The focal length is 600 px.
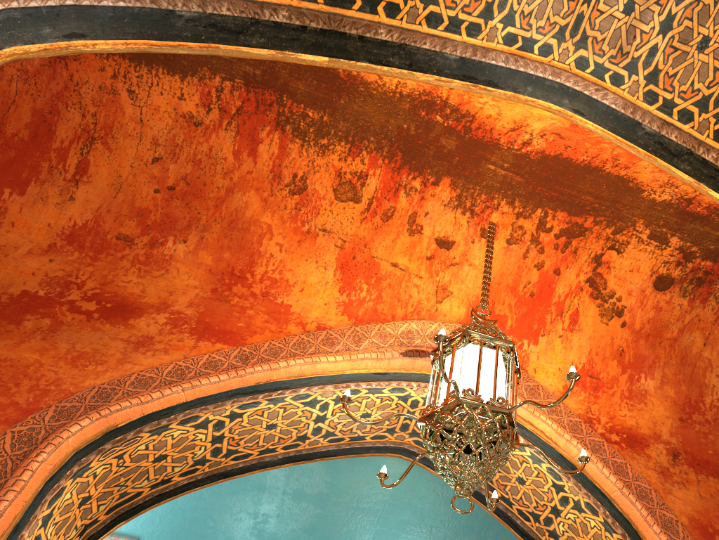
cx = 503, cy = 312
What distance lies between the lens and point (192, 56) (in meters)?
3.77

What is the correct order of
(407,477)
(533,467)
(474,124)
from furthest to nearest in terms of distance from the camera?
(407,477)
(533,467)
(474,124)

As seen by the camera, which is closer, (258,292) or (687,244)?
(258,292)

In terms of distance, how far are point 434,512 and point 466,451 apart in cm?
306

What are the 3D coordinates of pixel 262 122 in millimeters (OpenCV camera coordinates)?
(-1678, -1302, 4100)

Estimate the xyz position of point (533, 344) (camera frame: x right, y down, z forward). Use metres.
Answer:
(0.24, 0.25, 4.65)

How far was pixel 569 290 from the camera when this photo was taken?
476cm

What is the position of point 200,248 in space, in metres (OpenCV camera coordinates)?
(-2.11, -0.45, 4.14)

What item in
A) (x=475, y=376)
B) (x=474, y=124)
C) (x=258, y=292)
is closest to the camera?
(x=475, y=376)

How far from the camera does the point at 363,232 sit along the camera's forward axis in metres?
4.43

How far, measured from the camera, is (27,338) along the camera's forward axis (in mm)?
3430

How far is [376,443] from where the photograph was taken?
4.88 metres

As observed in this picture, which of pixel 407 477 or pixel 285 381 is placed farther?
pixel 407 477

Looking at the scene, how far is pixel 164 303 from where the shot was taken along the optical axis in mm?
3931

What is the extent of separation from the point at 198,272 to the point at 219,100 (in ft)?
3.82

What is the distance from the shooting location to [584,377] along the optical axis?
4695 mm

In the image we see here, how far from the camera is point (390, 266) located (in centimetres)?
448

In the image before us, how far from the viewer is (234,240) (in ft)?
13.8

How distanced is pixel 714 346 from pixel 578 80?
287 centimetres

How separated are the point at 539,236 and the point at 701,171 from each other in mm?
1764

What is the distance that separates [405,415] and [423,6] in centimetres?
182

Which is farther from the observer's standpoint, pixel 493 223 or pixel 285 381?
pixel 493 223

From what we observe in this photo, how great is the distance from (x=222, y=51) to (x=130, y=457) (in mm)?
2510
